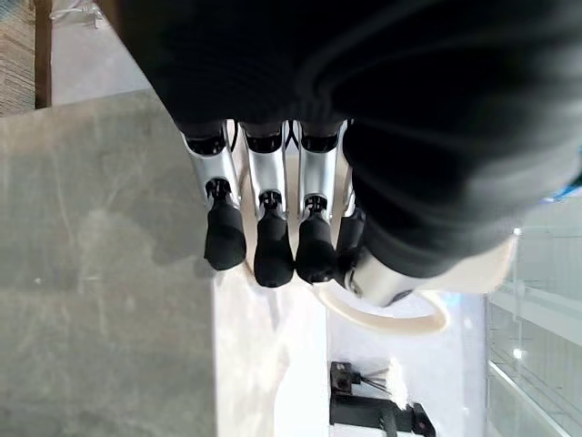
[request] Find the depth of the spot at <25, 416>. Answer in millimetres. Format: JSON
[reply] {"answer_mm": 205}
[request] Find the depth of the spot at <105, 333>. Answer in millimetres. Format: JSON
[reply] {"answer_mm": 184}
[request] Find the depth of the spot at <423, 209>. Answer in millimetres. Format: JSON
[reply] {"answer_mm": 64}
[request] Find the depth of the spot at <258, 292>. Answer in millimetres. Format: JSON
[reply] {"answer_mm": 209}
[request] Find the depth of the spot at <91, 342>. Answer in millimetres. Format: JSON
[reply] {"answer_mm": 187}
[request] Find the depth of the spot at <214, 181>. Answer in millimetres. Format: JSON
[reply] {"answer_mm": 123}
